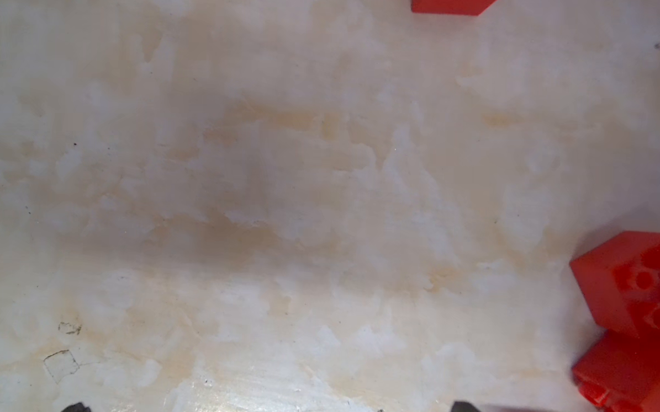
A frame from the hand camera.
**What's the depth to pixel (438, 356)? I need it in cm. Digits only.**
18.0

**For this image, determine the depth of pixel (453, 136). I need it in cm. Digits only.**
18.4

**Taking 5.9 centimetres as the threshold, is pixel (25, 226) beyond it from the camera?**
Yep

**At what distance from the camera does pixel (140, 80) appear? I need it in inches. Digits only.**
6.0

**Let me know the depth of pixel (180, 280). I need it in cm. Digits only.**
15.4

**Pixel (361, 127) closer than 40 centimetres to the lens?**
Yep

